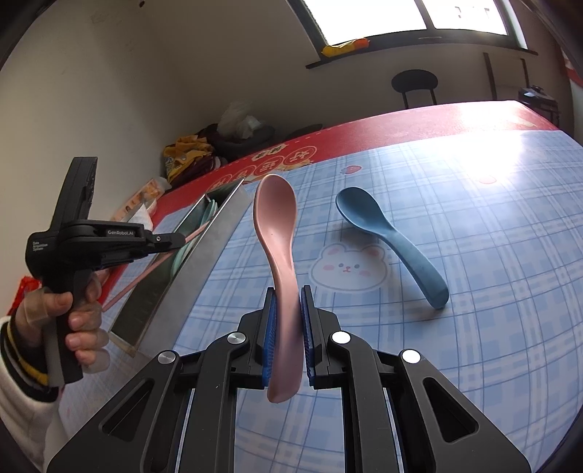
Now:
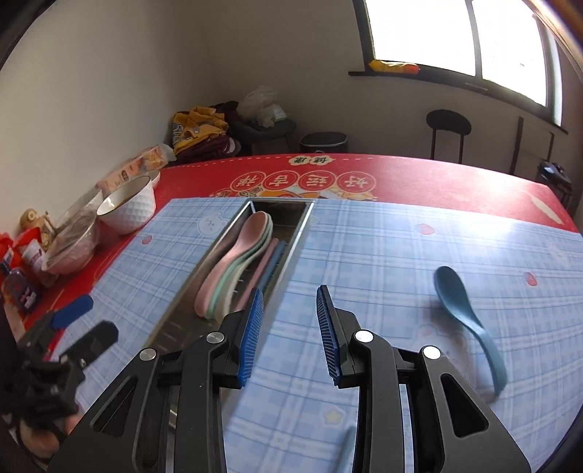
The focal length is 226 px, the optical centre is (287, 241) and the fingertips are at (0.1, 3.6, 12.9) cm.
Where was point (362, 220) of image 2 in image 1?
[294, 181]
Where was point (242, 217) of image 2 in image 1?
[199, 209]
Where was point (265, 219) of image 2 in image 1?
[212, 205]
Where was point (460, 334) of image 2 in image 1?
[376, 246]
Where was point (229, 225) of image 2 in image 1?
[185, 217]
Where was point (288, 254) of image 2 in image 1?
[213, 220]
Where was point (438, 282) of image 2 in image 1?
[343, 203]
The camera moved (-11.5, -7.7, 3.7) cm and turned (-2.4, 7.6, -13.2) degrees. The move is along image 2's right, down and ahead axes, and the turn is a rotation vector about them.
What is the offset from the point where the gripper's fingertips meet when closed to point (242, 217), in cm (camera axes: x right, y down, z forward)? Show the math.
In image 1: (199, 209)
Lens distortion: too large to triangulate
Depth by eye ~ 29.0 cm
Right of the camera ~ -5.9 cm
Down from the camera ~ -3.2 cm
Offset = (right, down, depth) - fingertips = (-5.9, -3.2, 29.0) - (0.1, 3.6, 12.9) = (-6.0, -6.8, 16.1) cm
Between the fingers? no
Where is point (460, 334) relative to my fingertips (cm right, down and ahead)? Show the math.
In image 1: (376, 246)
Lens distortion: too large to triangulate
Depth by eye ~ 15.2 cm
Right of the camera ~ 16.3 cm
Down from the camera ~ 8.7 cm
Offset = (right, down, depth) - fingertips = (16.3, 8.7, 15.2) - (0.1, 3.6, 12.9) = (16.2, 5.1, 2.3) cm
Between the fingers? no
